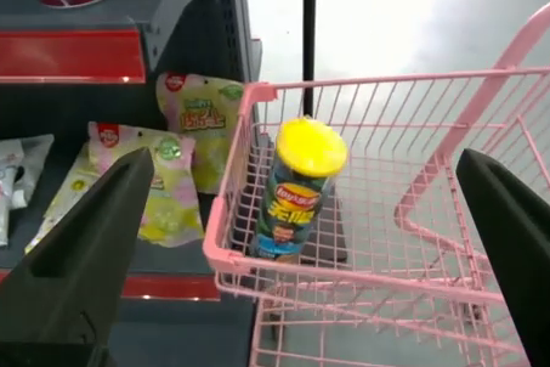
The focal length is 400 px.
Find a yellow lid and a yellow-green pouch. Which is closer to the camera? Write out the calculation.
Yellow lid: at (311, 145), depth ≈ 37.1 cm
Yellow-green pouch: at (199, 100), depth ≈ 66.0 cm
Compare the depths: 37.1 < 66.0
Closer to the camera: yellow lid
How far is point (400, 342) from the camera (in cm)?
102.7
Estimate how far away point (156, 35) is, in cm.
33.1
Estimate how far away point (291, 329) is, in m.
1.037
